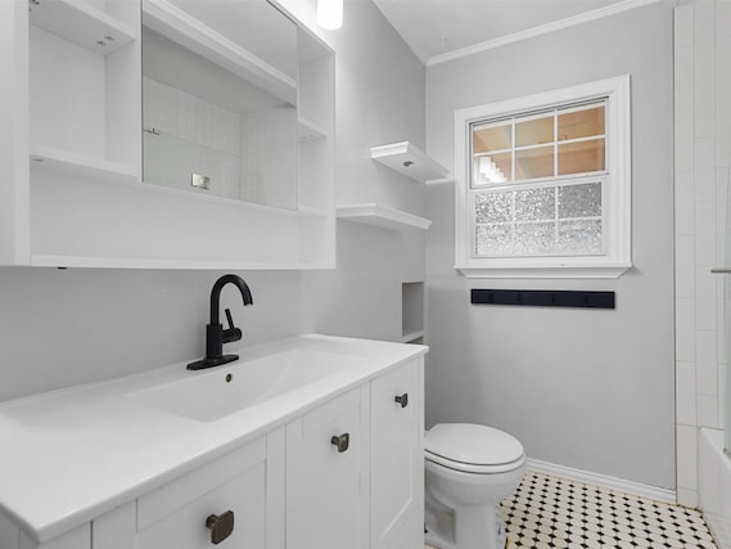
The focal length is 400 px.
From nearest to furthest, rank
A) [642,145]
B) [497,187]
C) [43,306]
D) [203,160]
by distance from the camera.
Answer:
[43,306]
[203,160]
[642,145]
[497,187]

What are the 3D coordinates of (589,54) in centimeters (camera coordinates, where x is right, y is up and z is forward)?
(126, 124, 224)

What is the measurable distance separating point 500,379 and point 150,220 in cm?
213

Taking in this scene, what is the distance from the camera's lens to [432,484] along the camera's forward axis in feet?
5.38

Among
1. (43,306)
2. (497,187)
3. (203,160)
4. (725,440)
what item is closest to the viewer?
(43,306)

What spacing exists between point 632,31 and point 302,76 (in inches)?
72.7

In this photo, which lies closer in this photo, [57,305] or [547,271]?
[57,305]

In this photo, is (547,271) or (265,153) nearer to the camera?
(265,153)

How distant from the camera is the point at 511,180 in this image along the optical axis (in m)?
2.51

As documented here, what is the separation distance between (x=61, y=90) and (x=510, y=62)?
2.39m

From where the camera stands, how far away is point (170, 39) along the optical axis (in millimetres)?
1052

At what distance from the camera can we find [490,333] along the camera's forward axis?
2.49 m

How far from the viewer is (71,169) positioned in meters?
0.84

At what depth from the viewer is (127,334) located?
102 cm

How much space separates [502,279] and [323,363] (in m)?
1.51

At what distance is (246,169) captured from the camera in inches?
49.8

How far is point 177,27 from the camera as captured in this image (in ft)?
3.48

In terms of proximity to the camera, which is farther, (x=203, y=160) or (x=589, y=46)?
(x=589, y=46)

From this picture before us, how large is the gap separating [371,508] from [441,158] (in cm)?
218

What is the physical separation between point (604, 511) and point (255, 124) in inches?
93.1

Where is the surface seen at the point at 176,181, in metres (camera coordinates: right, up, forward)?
(-0.50, 0.24, 1.05)

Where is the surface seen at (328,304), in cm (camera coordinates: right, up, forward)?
(-17, -13, 177)

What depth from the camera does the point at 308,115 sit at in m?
1.59
